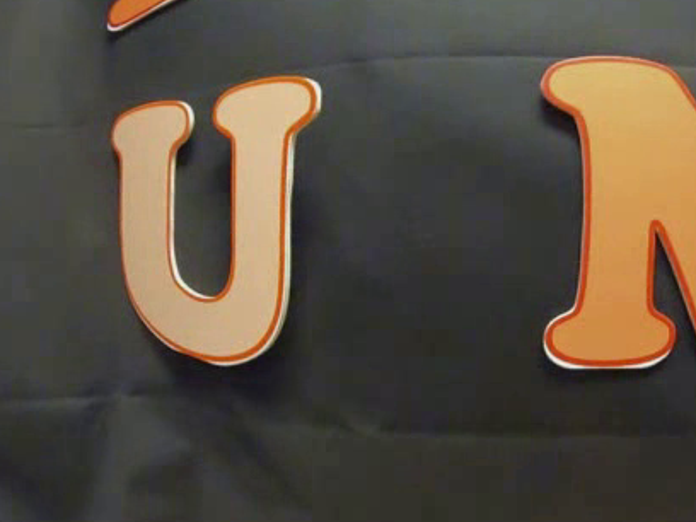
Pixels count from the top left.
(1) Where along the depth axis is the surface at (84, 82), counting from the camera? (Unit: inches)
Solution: 24.0 in
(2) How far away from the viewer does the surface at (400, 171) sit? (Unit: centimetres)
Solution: 49.8 cm
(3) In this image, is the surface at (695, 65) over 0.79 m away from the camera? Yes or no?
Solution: no
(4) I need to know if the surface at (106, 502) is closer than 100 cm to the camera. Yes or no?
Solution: yes
